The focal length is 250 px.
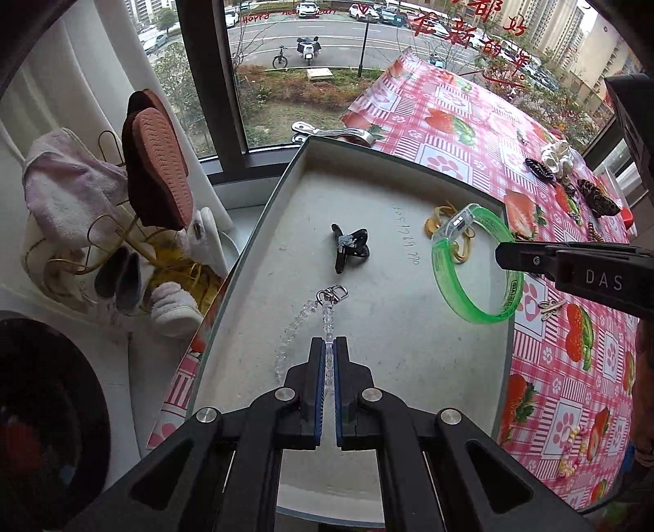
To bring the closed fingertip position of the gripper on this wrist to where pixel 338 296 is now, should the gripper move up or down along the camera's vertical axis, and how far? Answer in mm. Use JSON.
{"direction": "up", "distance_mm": 22}

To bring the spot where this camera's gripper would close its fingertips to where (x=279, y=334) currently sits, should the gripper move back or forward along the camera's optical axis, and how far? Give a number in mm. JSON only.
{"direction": "forward", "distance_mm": 48}

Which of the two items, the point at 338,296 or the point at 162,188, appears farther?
the point at 162,188

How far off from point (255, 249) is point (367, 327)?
10.1 cm

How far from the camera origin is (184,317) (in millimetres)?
520

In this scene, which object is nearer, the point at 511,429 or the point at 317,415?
the point at 317,415

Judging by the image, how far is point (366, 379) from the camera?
3.59 inches

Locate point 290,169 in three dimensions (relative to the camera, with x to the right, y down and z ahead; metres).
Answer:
(-0.033, -0.093, 0.197)

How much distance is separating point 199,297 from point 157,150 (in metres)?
0.455

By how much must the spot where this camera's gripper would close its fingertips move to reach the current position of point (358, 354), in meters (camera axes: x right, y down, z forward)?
(0.021, 0.019, 0.045)

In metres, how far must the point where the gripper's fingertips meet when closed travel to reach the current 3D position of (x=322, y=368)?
0.032

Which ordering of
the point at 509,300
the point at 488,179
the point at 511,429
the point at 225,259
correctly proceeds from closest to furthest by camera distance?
the point at 509,300 < the point at 511,429 < the point at 488,179 < the point at 225,259

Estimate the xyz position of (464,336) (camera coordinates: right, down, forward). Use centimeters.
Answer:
(11.3, 4.7, 18.6)

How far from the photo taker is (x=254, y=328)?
0.586 ft

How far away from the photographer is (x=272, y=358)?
17.2 cm

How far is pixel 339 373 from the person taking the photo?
0.094m

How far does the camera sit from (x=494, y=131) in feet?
1.048

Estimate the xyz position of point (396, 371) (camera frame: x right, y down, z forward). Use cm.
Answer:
(4.9, 6.7, 17.3)

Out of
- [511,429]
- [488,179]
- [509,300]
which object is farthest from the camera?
[488,179]

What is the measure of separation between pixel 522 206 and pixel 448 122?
0.172 metres

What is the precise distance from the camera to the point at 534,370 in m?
0.180

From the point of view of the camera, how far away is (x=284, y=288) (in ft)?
0.628

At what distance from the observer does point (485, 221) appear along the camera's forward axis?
0.145 m

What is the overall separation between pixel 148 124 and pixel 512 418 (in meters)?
0.548

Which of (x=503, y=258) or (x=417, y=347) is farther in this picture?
(x=417, y=347)

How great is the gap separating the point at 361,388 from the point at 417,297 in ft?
0.415

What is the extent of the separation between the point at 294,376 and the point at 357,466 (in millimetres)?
116
